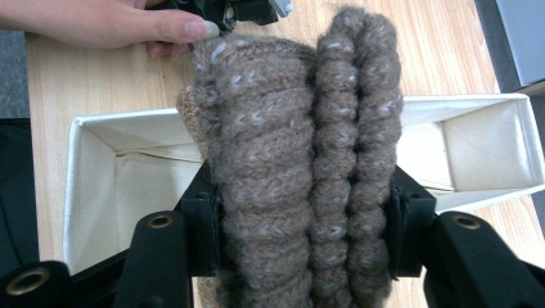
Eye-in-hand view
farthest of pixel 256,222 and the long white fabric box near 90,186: long white fabric box near 90,186
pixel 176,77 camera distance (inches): 11.4
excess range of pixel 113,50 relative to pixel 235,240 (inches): 8.0
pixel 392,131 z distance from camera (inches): 2.9
